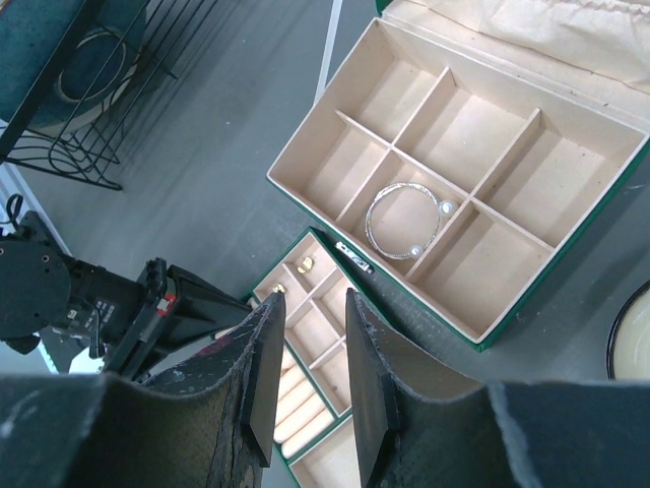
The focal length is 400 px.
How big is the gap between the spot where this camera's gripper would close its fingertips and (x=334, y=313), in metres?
0.224

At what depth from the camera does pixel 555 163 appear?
0.305 metres

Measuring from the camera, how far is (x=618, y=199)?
0.942 ft

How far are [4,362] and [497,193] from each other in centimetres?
71.6

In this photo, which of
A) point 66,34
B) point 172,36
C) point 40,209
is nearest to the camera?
point 66,34

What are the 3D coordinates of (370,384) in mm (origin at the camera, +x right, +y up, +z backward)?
(10, -29, -84)

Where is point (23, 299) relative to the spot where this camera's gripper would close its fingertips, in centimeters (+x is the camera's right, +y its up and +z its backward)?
(-17.5, -1.1, -8.5)

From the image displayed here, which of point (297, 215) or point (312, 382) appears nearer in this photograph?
point (312, 382)

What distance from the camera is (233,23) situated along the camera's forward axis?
0.500m

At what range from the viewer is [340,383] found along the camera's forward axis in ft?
1.164

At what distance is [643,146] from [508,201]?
0.095m

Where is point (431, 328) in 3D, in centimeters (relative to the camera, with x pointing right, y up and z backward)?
(8.9, -6.8, -33.1)

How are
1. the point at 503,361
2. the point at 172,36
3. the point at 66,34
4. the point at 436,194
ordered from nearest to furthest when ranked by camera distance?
the point at 503,361, the point at 436,194, the point at 66,34, the point at 172,36

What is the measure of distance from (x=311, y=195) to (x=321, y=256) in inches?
2.47

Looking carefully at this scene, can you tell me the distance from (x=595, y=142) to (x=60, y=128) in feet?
1.801

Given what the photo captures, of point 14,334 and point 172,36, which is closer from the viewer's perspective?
point 14,334

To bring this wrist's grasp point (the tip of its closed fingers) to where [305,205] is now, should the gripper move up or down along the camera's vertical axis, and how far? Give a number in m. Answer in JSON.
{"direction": "up", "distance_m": 0.055}

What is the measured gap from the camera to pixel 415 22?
31.7 cm

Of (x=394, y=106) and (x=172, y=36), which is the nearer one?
(x=394, y=106)

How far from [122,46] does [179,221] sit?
0.208 meters

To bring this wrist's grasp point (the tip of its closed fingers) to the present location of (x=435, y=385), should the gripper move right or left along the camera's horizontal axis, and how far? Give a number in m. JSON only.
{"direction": "right", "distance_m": 0.023}

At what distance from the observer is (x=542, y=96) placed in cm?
27.1

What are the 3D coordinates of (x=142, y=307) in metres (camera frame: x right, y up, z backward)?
(-0.149, -0.049, -0.323)

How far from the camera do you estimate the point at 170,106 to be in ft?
1.729

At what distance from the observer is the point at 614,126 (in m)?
0.247

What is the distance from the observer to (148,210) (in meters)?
0.511

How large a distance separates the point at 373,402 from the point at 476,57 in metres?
0.290
